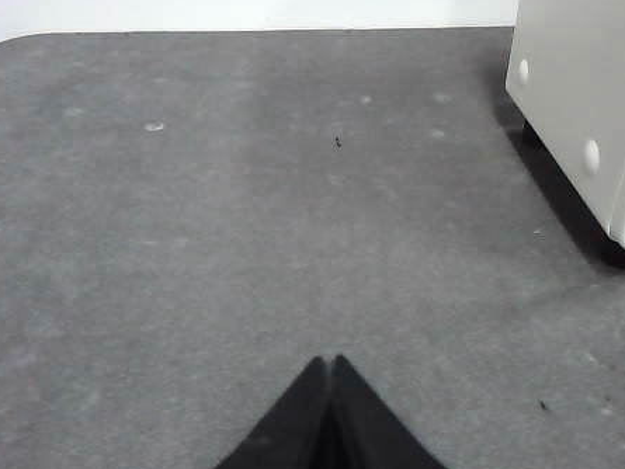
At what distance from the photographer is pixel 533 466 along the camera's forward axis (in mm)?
241

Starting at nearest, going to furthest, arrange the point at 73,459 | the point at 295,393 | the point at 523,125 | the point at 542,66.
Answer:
the point at 295,393
the point at 73,459
the point at 542,66
the point at 523,125

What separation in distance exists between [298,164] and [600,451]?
0.268m

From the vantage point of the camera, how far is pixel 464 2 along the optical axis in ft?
2.290

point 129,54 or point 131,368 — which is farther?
point 129,54

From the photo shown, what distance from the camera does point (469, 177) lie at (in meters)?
0.425

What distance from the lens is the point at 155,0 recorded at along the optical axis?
2.268 ft

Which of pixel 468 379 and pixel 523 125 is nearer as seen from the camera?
pixel 468 379

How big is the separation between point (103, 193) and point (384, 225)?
0.603 ft

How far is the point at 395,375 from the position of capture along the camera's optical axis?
280 millimetres

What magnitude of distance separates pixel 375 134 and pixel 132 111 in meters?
0.203

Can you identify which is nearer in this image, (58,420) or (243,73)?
(58,420)

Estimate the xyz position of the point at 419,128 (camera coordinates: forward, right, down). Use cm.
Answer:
(49.0, 8.3, -8.2)

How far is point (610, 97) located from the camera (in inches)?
12.11

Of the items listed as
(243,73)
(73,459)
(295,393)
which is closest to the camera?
(295,393)

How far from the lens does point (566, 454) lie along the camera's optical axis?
24.6cm

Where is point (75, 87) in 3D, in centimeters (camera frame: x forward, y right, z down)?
(57.4, -21.1, -13.1)

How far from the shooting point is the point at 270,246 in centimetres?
36.4

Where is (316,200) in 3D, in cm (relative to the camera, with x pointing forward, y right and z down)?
(40.6, 0.3, -2.2)

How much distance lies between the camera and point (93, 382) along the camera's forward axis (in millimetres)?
282

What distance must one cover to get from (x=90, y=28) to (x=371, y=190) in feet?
1.480

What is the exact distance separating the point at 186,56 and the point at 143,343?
411 mm

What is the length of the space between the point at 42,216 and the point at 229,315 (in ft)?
0.508
